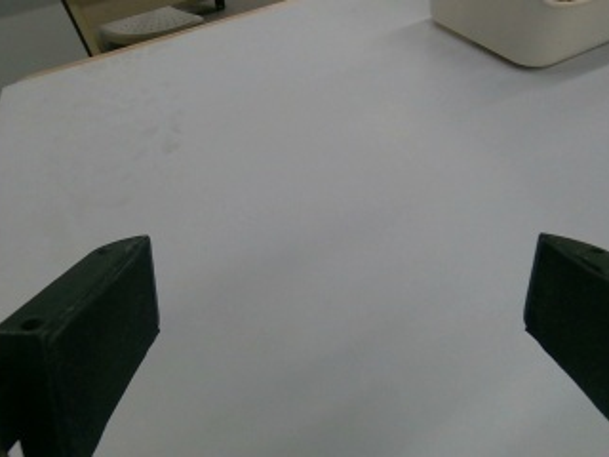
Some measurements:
What is the depth value of the point at (530, 364) (inches)? Just the number.
6.5
Distance of the point at (86, 429) from the lens (inches)? Just the number.
2.6
the camera and the point at (343, 246) more than 20 inches apart? Answer yes or no.
no
How far into the scene is the point at (341, 63), counting from the camera (inches)? Just the number.
13.4
